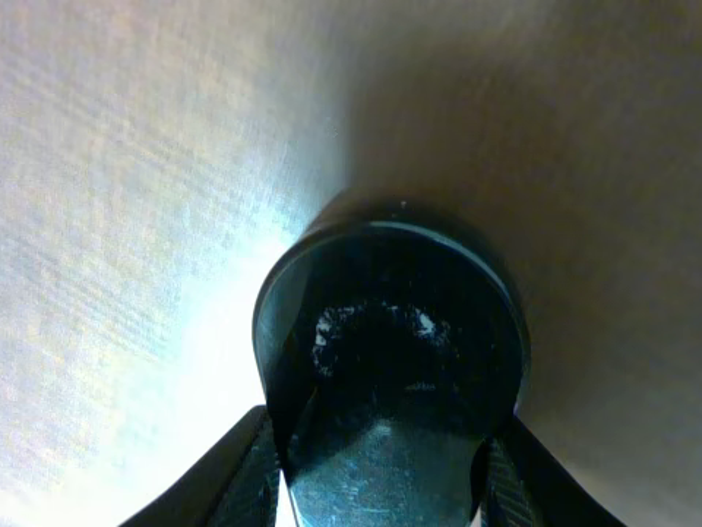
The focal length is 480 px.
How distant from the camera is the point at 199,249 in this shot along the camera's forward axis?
0.099 meters

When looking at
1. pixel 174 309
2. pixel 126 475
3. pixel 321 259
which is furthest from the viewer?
pixel 126 475

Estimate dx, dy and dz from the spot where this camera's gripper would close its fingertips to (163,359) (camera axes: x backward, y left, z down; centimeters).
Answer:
(-1.6, 4.6, -1.2)

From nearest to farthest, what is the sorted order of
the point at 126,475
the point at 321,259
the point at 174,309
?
the point at 321,259, the point at 174,309, the point at 126,475

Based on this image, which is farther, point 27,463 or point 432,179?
point 27,463

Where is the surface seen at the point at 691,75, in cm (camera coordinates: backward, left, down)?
(-6.8, -5.1, -2.8)

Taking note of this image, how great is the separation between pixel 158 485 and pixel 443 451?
8.4cm

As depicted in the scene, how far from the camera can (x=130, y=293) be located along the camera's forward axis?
4.20 inches

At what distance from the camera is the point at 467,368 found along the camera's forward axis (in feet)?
0.240

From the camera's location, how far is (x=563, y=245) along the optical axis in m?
0.081

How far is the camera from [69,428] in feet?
0.414

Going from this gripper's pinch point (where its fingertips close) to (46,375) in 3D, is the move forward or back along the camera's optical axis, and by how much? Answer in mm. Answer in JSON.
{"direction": "forward", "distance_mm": 27}

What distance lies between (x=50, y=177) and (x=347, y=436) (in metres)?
0.081

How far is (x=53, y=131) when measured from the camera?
98mm

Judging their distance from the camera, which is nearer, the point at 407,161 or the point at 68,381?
the point at 407,161

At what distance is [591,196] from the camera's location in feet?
0.253

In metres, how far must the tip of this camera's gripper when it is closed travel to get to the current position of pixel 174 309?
0.049

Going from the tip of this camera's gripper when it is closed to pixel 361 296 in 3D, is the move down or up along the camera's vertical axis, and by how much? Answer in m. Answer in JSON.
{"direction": "up", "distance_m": 0.029}

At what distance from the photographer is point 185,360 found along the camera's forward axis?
4.30 inches

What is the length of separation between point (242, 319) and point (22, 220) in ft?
0.178

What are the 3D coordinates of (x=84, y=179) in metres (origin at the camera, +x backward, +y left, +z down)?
(-0.100, 0.055, -0.017)

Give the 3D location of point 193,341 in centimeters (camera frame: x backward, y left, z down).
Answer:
(-10.7, 3.5, 1.7)

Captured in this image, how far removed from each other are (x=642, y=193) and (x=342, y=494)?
0.240ft

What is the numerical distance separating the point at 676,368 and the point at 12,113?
138 millimetres

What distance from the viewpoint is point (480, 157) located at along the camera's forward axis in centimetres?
8.0

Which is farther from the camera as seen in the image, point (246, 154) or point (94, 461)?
point (94, 461)

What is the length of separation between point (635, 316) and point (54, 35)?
0.119 metres
